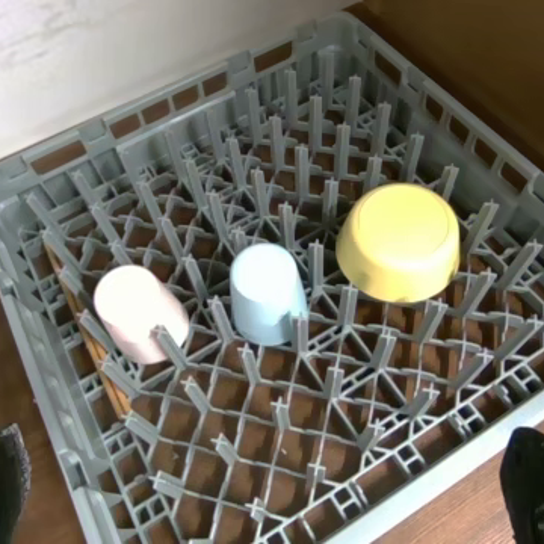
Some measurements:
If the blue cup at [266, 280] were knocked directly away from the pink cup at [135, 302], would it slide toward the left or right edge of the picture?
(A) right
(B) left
(A) right
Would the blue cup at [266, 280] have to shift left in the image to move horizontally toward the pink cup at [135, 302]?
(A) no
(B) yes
(B) yes
